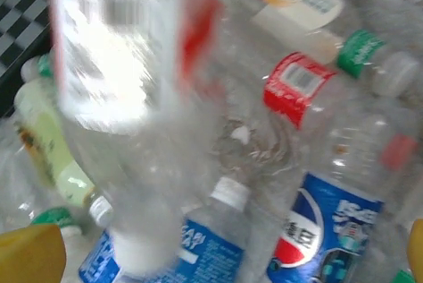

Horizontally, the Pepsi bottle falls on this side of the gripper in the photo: right
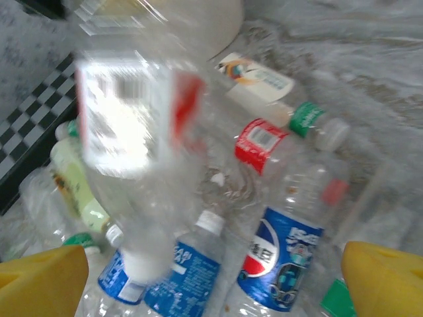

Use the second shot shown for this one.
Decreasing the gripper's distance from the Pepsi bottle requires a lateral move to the right.
